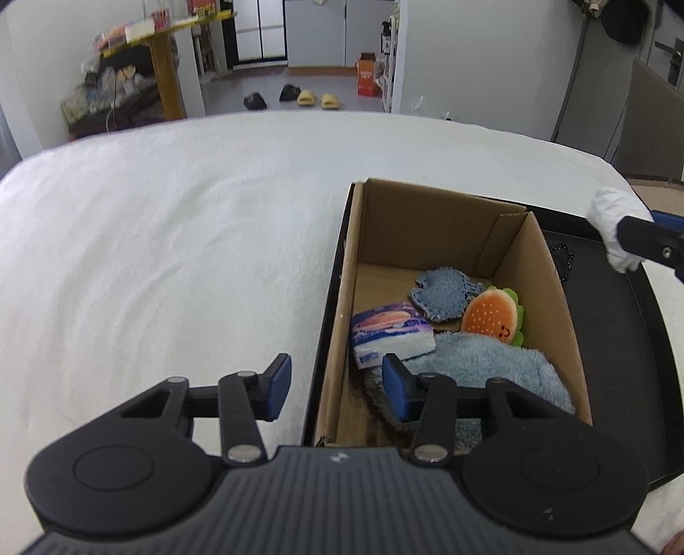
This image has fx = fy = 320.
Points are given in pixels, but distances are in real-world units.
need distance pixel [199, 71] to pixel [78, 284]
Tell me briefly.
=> 116.5 inches or so.
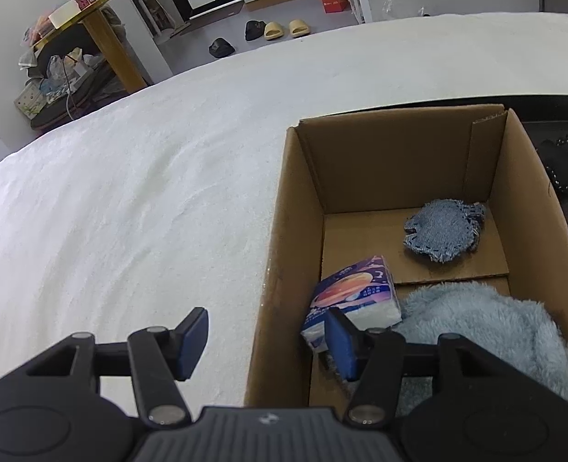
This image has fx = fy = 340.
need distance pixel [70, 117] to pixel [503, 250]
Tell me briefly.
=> 56.3 inches or so.
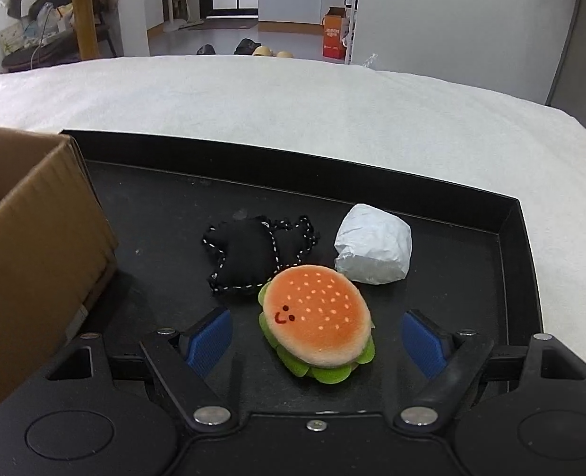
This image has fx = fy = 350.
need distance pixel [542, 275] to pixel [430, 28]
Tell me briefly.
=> 52.0 inches or so.
